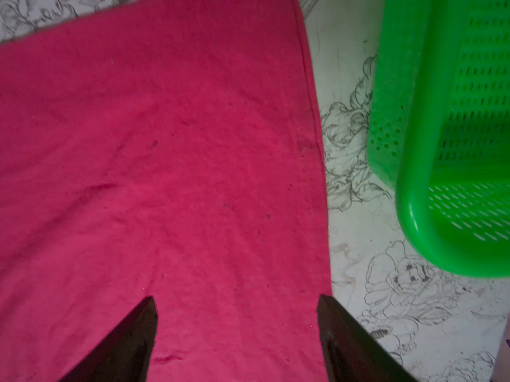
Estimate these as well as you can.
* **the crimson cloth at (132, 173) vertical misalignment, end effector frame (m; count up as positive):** +0.01
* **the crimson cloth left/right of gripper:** left
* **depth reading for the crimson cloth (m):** 0.20
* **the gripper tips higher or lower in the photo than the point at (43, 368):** higher
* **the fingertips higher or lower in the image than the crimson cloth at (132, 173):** lower
